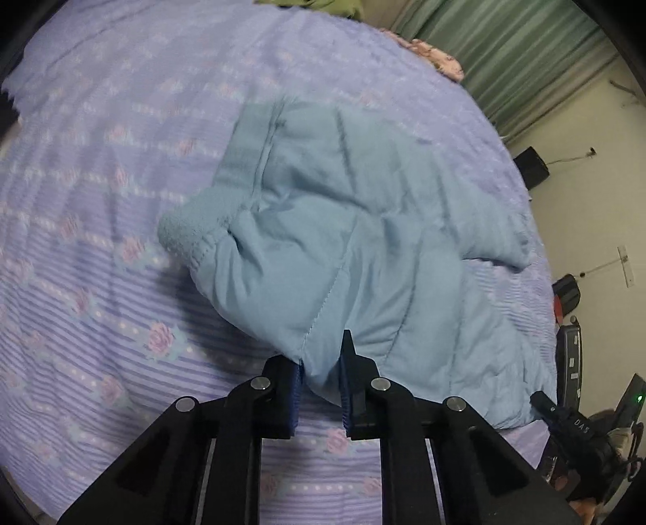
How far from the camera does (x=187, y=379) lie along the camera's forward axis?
0.13 meters

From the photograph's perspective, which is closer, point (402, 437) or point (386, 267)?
point (402, 437)

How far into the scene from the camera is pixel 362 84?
323 millimetres

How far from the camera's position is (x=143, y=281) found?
138 mm

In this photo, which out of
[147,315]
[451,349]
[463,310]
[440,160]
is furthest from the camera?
[440,160]

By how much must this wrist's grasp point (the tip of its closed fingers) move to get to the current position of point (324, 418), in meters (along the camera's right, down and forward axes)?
(0.003, 0.063, 0.019)

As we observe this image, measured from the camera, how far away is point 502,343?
202 millimetres

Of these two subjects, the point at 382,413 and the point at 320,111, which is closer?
the point at 382,413

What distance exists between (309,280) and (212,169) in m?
0.14

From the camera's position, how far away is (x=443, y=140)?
367mm

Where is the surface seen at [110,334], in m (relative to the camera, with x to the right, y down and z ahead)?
(-0.141, 0.040, 0.120)

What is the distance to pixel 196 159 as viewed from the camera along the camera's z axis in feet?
0.59

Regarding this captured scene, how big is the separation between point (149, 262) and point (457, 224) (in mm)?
297

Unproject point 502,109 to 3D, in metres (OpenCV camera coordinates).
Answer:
(1.653, -1.488, 1.390)

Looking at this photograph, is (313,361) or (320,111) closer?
(313,361)

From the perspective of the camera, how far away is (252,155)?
176mm

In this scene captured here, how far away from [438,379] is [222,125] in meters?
0.29

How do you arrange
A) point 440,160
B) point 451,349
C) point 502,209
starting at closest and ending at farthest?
point 451,349
point 440,160
point 502,209

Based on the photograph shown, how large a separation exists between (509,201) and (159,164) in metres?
0.66

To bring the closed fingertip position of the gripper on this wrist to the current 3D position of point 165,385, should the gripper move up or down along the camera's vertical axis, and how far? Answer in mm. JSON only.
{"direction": "down", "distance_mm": 35}

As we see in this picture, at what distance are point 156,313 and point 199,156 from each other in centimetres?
13.7

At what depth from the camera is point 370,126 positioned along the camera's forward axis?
0.22 m

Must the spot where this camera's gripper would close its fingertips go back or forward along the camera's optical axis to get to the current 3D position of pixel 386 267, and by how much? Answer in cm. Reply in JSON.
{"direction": "forward", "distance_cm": 2.9}

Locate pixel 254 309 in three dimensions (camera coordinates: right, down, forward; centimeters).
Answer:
(-2.8, 1.6, 10.7)

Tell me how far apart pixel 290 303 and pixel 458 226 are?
22.6 cm

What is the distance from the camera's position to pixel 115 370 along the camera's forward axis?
0.376ft

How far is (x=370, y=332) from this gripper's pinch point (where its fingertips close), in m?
0.03
